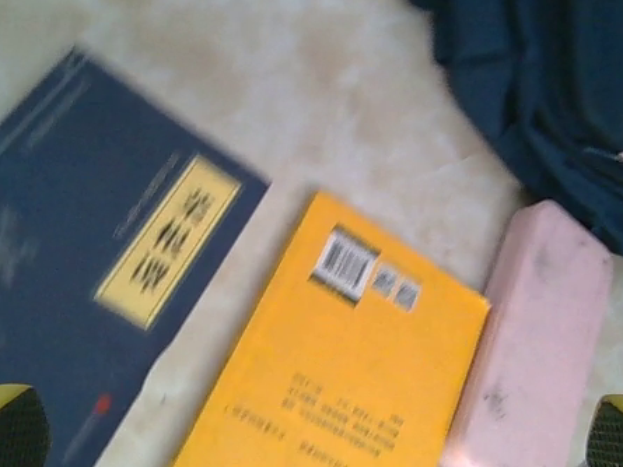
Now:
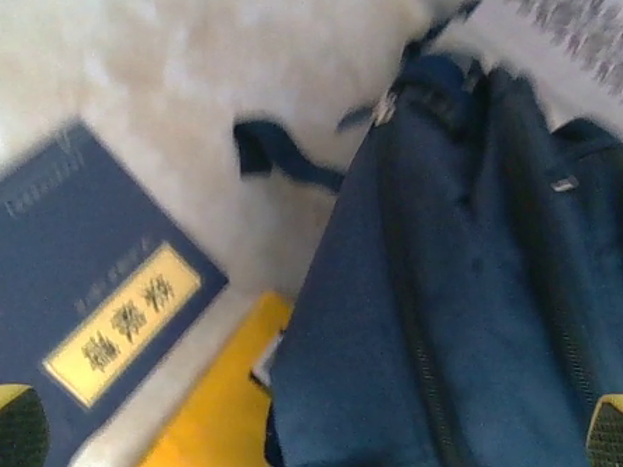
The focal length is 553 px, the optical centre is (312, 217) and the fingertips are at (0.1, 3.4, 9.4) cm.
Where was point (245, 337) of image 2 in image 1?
[301, 239]
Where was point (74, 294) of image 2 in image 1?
[112, 221]
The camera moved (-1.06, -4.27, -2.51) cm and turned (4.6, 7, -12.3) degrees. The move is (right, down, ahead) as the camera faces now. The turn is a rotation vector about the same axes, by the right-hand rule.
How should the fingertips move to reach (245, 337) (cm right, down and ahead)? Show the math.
Match in image 1: (301, 239)
Lens distortion: small
With the camera's turn undone = (301, 239) rotated by (-4.6, -7, 12.3) degrees = (224, 274)
Disparity in y = 274 - 337 = -63 px
Pixels from centre = 274 - 217 = 57 px
Depth = (focal length · move down - pixels from centre · move ahead) / disparity = (553 · (-4.27) - 57 · (-2.51)) / (-63) = (-2361.31 - (-143.07)) / (-63) = -2218.24 / (-63) = 35.2 cm
Right of the camera = (x - centre x) · depth / focal length = (245 - 312) · 35.2 / 553 = -4.3 cm
Down from the camera = (y - centre y) · depth / focal length = (337 - 217) · 35.2 / 553 = 7.6 cm
Offset = (right, down, depth) - fingertips = (-4.3, 7.6, 35.2) - (0.1, 3.4, 9.4) = (-4.4, 4.2, 25.8) cm
Would the fingertips close on that exact spot? no
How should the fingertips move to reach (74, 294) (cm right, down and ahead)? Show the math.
Match in image 1: (112, 221)
Lens distortion: small
With the camera's turn undone = (112, 221) rotated by (-4.6, -7, 12.3) degrees = (31, 214)
Disparity in y = 214 - 294 = -80 px
Pixels from centre = 214 - 217 = -3 px
Depth = (focal length · move down - pixels from centre · move ahead) / disparity = (553 · (-4.27) - (-3) · (-2.51)) / (-80) = (-2361.31 - 7.53) / (-80) = -2368.84 / (-80) = 29.6 cm
Right of the camera = (x - centre x) · depth / focal length = (74 - 312) · 29.6 / 553 = -12.7 cm
Down from the camera = (y - centre y) · depth / focal length = (294 - 217) · 29.6 / 553 = 4.1 cm
Offset = (right, down, depth) - fingertips = (-12.7, 4.1, 29.6) - (0.1, 3.4, 9.4) = (-12.8, 0.7, 20.2) cm
Would the fingertips close on that exact spot? no
